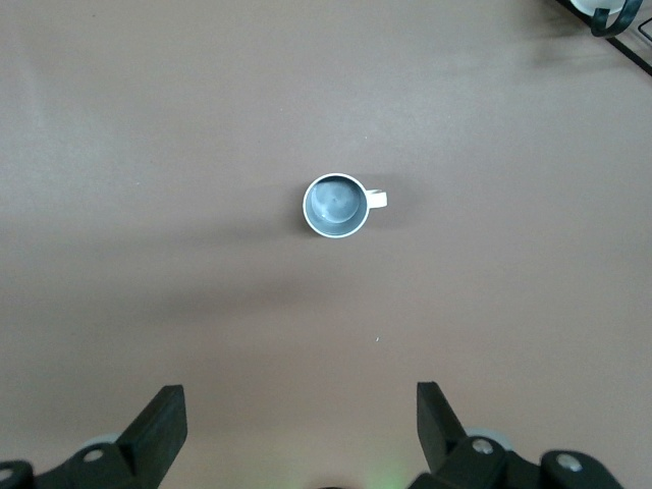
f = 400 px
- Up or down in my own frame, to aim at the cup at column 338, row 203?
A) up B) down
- A
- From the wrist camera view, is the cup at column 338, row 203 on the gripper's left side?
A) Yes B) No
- B
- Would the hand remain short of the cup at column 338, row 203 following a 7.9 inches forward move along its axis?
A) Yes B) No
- A
